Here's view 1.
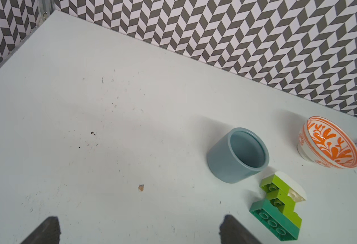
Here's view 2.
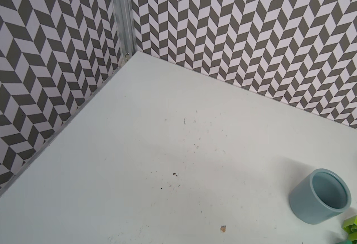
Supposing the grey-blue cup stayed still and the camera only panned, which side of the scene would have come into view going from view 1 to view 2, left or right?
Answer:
left
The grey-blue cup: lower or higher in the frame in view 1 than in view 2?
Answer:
higher
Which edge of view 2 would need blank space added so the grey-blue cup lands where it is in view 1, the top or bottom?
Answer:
bottom
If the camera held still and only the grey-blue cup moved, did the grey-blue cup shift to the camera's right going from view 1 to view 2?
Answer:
yes
